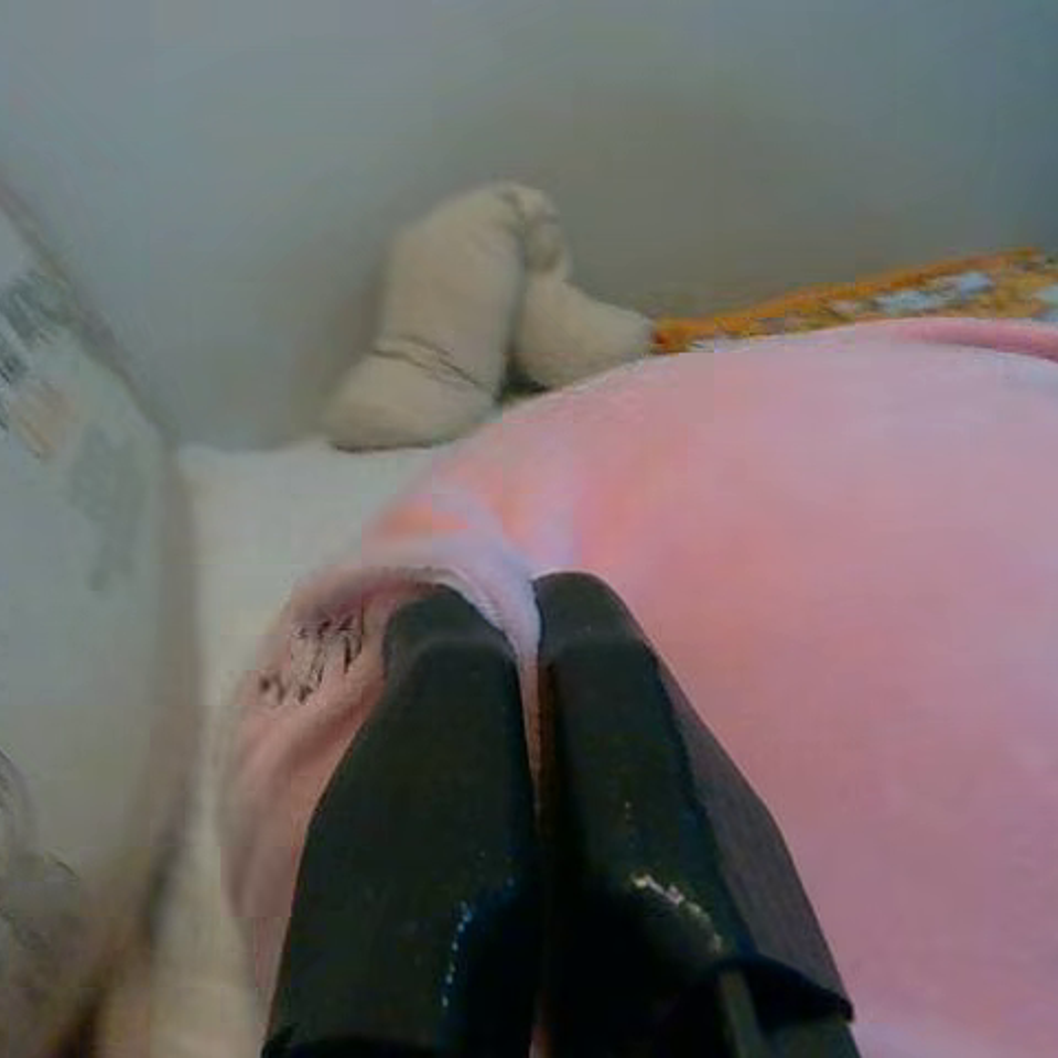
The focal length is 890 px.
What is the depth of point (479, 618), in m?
0.085
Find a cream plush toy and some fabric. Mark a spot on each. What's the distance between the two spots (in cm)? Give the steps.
Cream plush toy: at (439, 358), depth ≈ 104.5 cm
Fabric: at (865, 530), depth ≈ 11.6 cm
Offset in the image plane ≈ 21.5 cm
Depth offset = 104.5 - 11.6 = 92.9 cm
Total distance = √(offset in the image plane² + depth offset²) = √(21.5² + 92.9²) = 95.4 cm
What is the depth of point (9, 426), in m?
0.609
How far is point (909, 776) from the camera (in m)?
0.090
